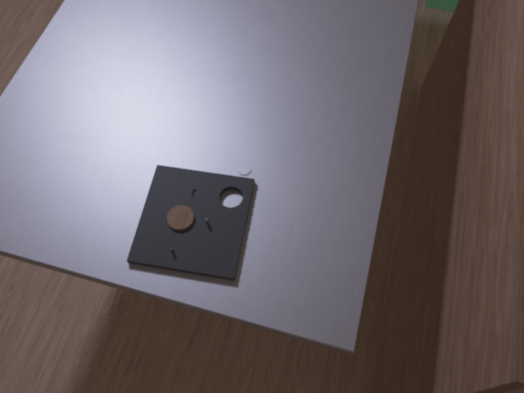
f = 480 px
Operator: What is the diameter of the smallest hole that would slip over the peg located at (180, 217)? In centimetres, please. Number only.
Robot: 4.9
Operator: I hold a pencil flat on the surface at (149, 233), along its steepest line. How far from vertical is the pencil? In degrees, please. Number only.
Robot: 90
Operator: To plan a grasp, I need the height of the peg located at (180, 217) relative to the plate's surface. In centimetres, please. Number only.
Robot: 0.6
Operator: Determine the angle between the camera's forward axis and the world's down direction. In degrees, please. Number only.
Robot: 28
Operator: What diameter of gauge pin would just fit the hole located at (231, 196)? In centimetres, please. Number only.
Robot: 4.4
